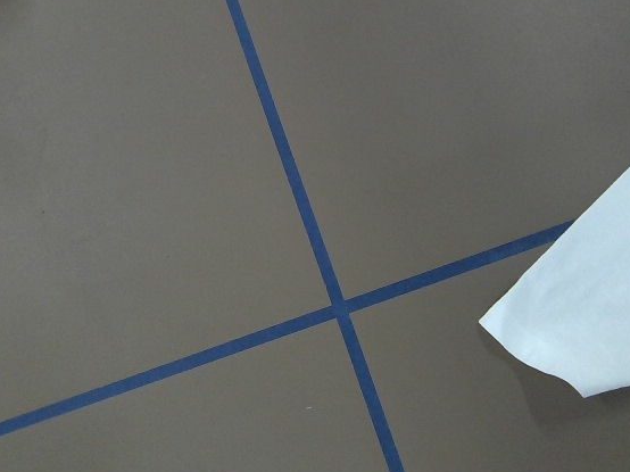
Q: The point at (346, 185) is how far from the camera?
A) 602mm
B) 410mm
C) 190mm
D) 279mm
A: B
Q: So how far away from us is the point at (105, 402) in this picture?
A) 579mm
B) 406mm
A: B
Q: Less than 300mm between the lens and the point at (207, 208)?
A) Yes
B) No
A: B
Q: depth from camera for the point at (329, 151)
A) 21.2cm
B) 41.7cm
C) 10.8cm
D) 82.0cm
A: B
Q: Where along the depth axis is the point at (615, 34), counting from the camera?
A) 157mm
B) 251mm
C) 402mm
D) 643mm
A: C
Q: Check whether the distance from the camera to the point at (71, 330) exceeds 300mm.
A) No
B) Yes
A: B
